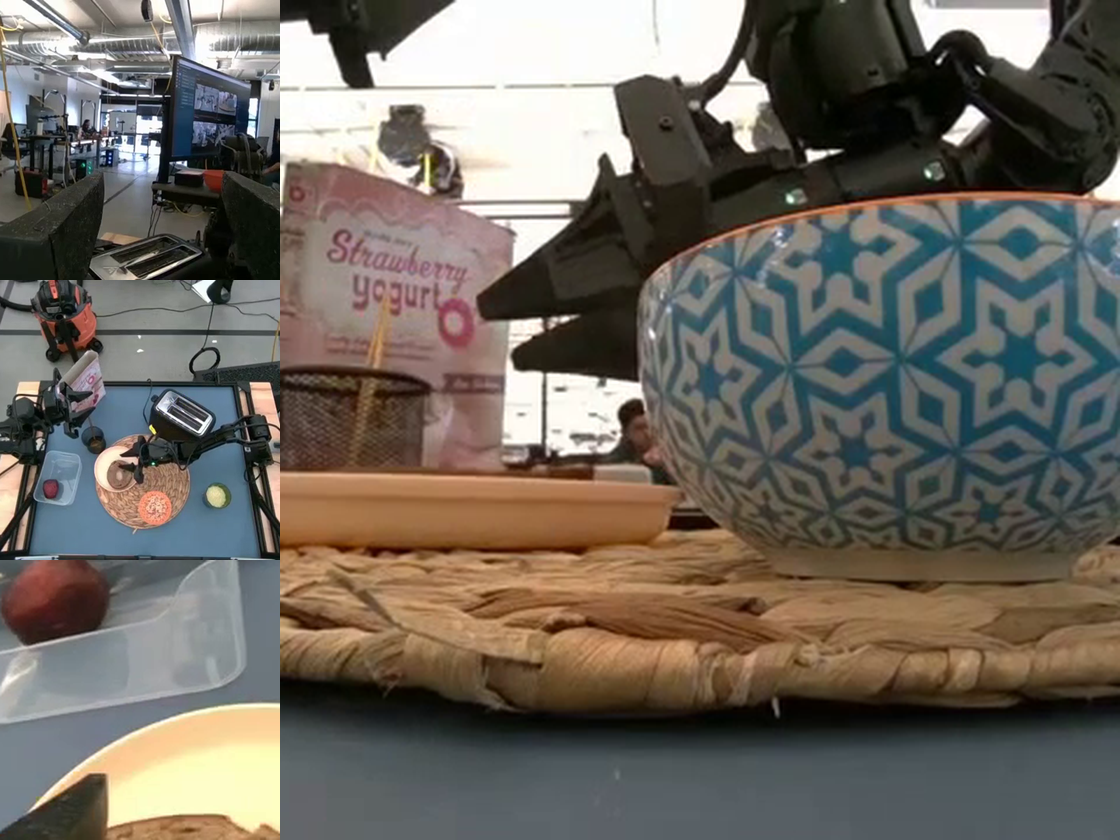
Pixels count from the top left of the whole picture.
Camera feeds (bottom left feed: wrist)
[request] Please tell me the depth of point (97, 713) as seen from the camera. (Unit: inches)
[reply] about 12.1 inches
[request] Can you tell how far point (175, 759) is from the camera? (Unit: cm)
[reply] about 22.2 centimetres
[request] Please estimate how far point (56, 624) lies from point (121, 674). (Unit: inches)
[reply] about 3.3 inches
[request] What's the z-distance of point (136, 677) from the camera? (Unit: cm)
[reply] about 28.9 centimetres
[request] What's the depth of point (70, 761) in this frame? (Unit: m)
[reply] about 0.282 metres
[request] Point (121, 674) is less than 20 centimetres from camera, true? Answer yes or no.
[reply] no
